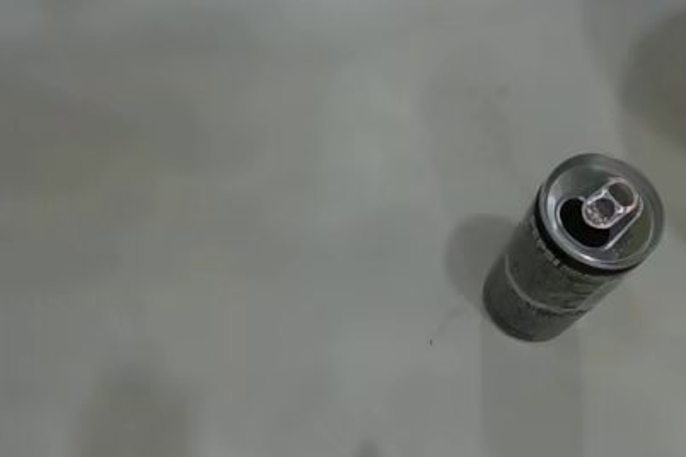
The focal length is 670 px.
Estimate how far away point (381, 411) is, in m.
0.34
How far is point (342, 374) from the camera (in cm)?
34.0
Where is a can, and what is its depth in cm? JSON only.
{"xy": [586, 229], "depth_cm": 26.7}
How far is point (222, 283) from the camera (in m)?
0.35
